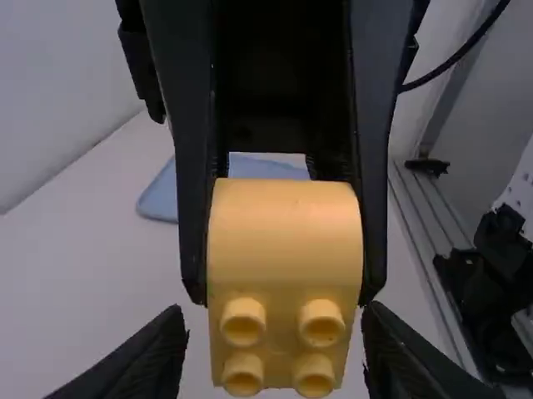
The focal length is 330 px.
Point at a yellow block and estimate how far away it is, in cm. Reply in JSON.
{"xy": [286, 237], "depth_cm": 6.4}
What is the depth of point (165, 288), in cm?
44.0
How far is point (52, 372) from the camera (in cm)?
33.0
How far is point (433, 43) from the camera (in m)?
0.745
